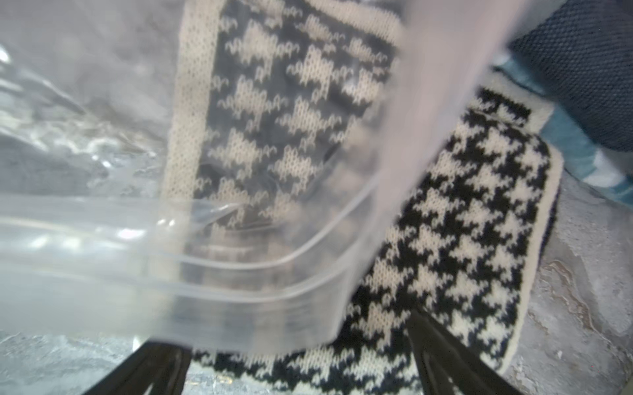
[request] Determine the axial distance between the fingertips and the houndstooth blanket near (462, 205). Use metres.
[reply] 0.067 metres
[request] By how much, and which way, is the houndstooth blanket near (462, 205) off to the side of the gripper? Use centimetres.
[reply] 10.4 centimetres to the right
